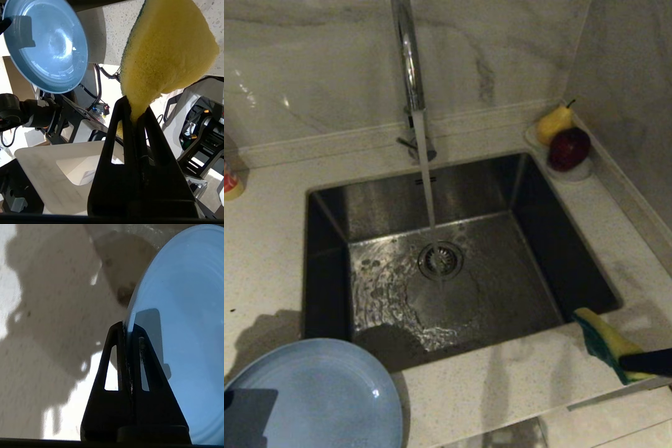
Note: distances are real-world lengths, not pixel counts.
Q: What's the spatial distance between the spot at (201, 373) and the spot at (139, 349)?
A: 3.6 inches
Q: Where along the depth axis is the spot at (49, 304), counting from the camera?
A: 9.2 inches
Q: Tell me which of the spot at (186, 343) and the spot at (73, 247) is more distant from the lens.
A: The spot at (73, 247)
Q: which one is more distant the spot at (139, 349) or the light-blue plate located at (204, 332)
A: The light-blue plate located at (204, 332)
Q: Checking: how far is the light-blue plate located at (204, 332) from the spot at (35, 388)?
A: 7.5 inches
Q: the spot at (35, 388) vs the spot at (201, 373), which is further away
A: The spot at (35, 388)
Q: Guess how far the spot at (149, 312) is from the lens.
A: 5.4 inches
